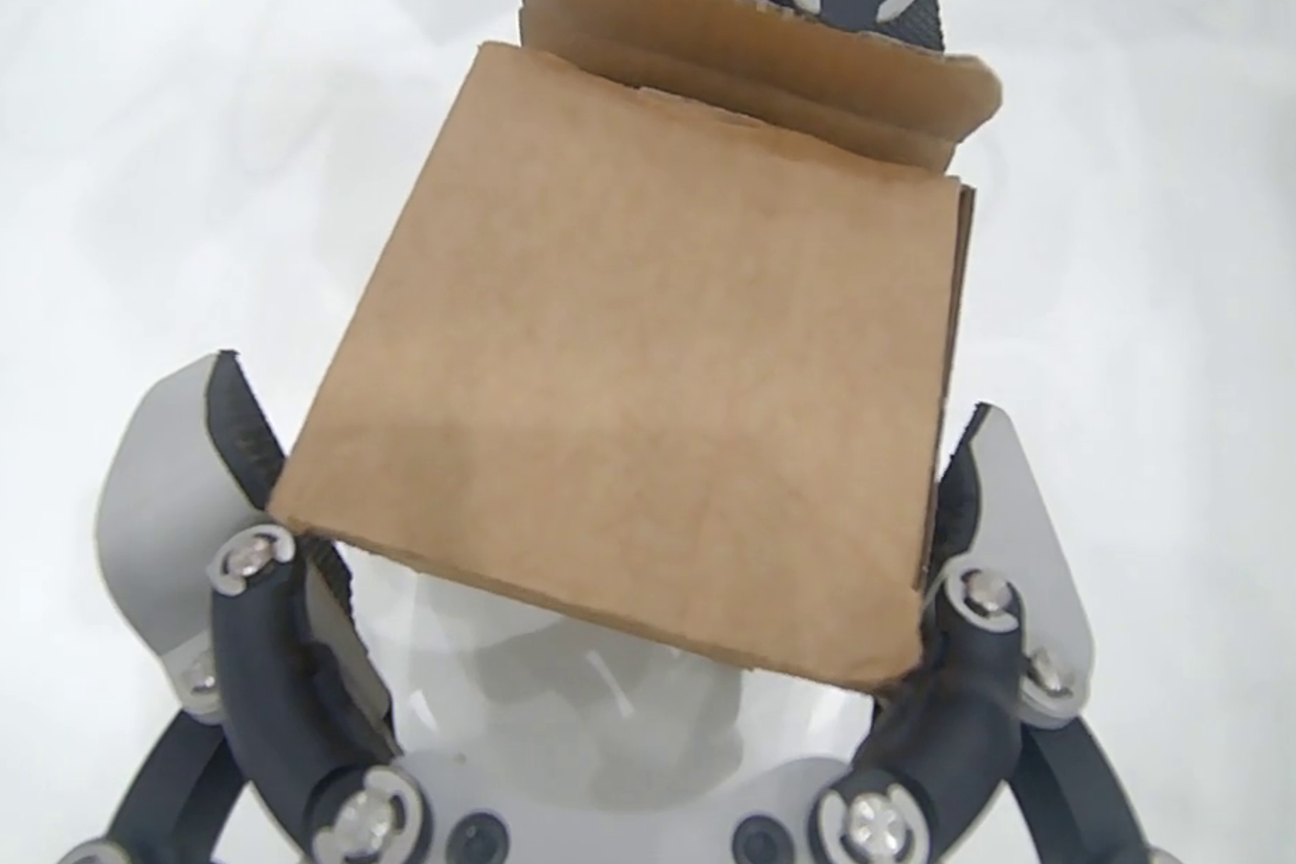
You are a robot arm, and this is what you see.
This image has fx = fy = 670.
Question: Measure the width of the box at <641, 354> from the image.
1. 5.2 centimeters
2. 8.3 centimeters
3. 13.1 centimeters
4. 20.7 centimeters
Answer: 2

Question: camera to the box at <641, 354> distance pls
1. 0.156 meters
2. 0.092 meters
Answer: 2

